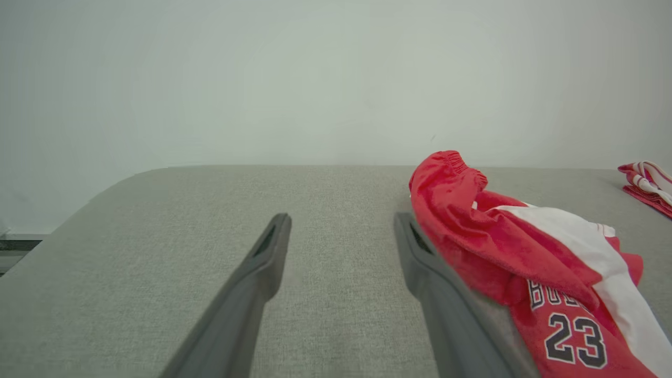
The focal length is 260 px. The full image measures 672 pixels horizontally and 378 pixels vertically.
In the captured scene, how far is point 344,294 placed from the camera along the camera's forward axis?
8.40 inches

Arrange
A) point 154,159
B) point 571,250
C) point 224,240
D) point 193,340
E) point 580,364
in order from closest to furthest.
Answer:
point 193,340 < point 580,364 < point 571,250 < point 224,240 < point 154,159

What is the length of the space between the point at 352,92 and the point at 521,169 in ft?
1.186

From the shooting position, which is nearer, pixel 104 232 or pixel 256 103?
pixel 104 232

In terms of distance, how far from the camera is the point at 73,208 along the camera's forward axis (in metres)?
0.647

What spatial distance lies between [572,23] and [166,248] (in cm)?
83.7

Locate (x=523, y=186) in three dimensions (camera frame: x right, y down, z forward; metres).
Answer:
(0.291, -0.023, 0.391)

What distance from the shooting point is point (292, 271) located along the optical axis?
23.1cm

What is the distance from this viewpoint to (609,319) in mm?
190

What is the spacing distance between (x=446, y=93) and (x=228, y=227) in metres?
0.537

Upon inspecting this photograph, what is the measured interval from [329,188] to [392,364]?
0.758ft

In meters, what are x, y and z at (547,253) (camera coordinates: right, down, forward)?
(0.158, 0.039, 0.186)

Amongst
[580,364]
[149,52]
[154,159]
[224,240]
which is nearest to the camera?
[580,364]

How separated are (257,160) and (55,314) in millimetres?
464

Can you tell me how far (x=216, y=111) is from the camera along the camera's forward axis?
1.813 feet

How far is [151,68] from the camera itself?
0.501m

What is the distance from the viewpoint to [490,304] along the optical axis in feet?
0.686

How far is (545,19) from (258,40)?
0.590 meters

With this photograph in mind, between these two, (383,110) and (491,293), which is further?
(383,110)

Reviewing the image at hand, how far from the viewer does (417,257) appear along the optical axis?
8.3cm

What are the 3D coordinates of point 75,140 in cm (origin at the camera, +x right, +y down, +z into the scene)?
(-59.7, -14.0, 55.8)

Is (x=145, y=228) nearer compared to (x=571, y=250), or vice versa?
(x=571, y=250)

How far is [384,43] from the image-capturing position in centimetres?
51.0
